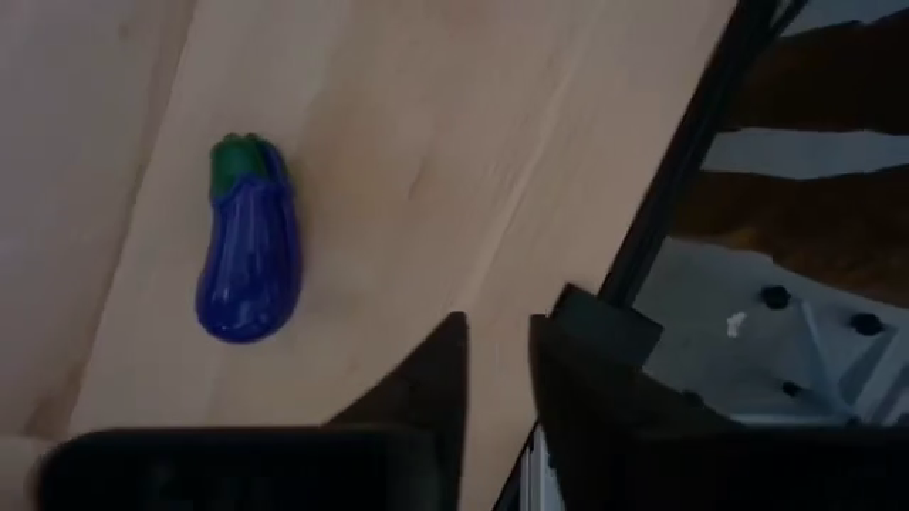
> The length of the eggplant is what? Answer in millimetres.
approximately 75 mm
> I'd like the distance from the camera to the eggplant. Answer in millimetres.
approximately 160 mm
